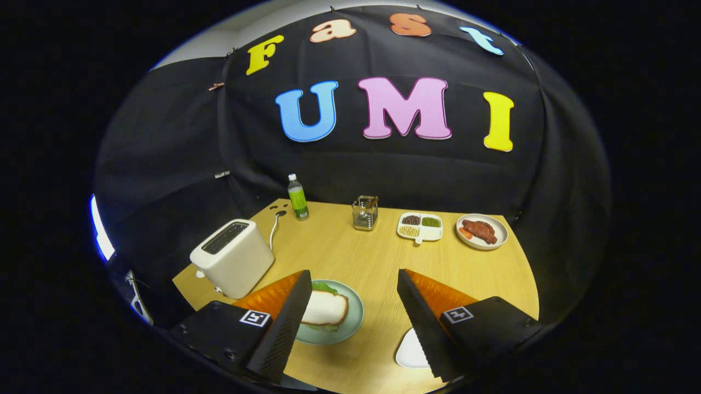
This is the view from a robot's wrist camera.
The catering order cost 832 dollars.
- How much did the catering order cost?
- 832 dollars
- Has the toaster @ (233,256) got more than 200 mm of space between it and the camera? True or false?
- True.
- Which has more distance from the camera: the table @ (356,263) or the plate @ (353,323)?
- The more distant is the table.
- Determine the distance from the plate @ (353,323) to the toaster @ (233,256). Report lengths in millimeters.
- About 312 mm apart.
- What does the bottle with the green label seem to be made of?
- Clear plastic
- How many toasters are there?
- There is one toaster.
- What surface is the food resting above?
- The food is on dishes on a light wood-coloured table.
